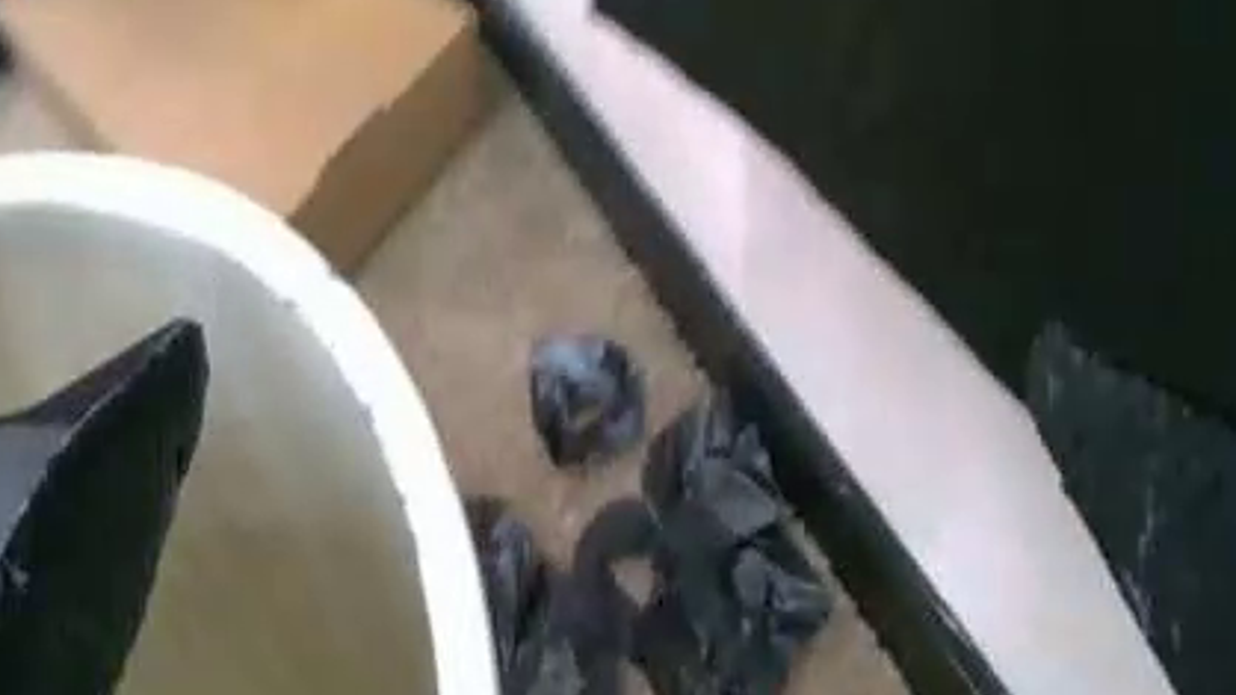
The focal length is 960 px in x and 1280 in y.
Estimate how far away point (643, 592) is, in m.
0.46
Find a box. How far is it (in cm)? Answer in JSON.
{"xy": [320, 84], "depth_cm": 55.8}
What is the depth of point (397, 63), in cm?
56.1
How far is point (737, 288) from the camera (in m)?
0.44
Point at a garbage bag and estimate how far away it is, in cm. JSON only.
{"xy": [583, 380], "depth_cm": 52.2}
